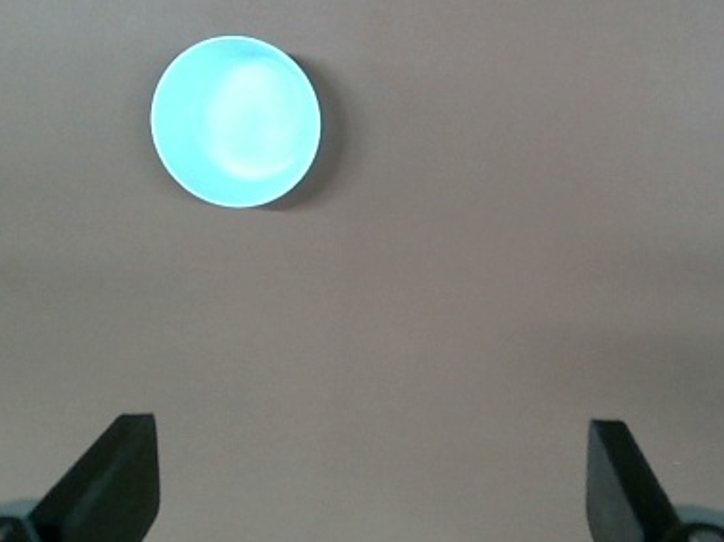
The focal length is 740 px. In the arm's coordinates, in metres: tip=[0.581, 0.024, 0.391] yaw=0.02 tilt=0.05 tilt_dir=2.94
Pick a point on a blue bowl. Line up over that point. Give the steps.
Blue bowl: pixel (235, 118)
Where the gripper would land: (435, 194)
Gap right in the picture ~ -0.149 m
Gap up in the picture ~ 0.060 m
Picture right, in the arm's axes = (cos(yaw), sin(yaw)) = (cos(0.02), sin(0.02)) = (1.000, 0.020)
Picture up, in the arm's axes = (-sin(yaw), cos(yaw)) = (-0.020, 1.000)
Move = gap right * picture right + gap up * picture up = -0.149 * (1.000, 0.020) + 0.060 * (-0.020, 1.000) = (-0.150, 0.057) m
Target = tip + move = (0.581, 0.024) + (-0.150, 0.057) = (0.431, 0.081) m
Length of the move = sqrt((-0.150)**2 + 0.057**2) = 0.160 m
Lined up before moving (within 0.02 m)? 0.160 >= 0.02, so no
